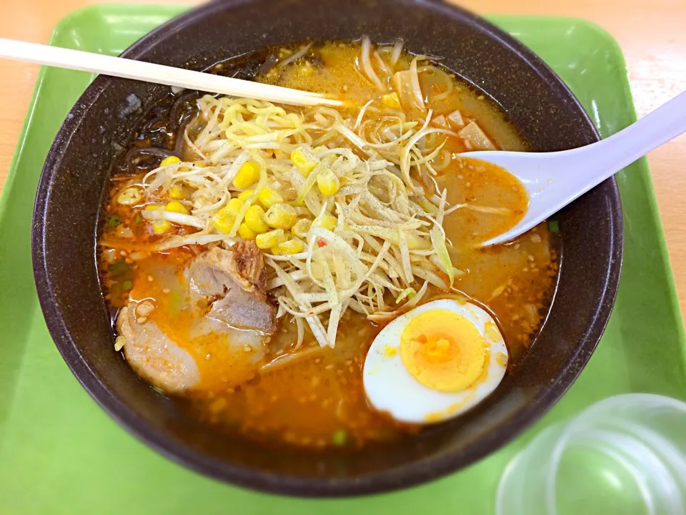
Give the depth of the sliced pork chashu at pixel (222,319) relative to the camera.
21.9 centimeters
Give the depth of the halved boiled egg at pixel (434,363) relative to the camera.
19.9 centimeters
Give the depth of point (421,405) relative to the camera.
19.9 centimeters
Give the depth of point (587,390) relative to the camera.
21.8 centimeters
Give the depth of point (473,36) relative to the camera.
24.1 centimeters
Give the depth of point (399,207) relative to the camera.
22.6 centimeters
